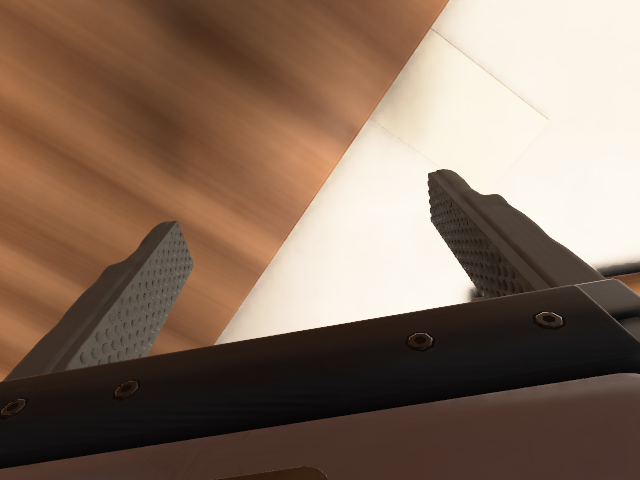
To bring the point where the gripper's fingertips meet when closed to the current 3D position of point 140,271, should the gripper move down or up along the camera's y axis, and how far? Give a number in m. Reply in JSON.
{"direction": "down", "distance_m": 0.019}

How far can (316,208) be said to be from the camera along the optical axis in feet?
0.82

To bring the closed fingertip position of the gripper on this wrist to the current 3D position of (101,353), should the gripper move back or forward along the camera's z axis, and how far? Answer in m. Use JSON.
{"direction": "back", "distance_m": 0.071}

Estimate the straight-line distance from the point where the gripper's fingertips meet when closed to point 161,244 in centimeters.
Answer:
6.1

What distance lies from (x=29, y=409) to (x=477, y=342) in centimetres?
7.6

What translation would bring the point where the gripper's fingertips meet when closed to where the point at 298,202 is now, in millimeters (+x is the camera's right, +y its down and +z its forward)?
(-6, -13, 52)

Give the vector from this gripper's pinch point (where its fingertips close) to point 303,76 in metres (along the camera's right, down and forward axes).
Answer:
(-0.002, -0.074, 0.023)

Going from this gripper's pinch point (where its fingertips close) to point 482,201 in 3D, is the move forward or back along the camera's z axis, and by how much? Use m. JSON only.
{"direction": "back", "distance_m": 0.048}

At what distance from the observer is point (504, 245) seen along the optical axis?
11.1 centimetres

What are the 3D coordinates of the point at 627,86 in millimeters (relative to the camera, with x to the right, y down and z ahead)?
(159, -79, 214)

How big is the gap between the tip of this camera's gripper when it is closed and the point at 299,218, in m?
0.06

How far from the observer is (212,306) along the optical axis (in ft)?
0.89

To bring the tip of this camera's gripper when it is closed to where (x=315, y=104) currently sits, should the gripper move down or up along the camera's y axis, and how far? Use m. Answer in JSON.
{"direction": "up", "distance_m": 0.062}

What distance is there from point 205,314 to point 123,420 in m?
0.21

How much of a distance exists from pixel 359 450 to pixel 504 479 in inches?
0.65

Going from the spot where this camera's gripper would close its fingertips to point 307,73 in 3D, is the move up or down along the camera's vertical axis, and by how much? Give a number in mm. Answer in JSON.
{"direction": "up", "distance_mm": 75}

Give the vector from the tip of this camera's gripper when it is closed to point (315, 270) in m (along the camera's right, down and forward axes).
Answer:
(0.003, 0.028, 0.082)

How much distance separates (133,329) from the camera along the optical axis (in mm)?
132

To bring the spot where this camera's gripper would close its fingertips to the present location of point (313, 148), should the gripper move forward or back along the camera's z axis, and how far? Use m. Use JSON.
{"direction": "forward", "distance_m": 0.039}

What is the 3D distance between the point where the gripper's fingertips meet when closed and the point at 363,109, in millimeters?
72
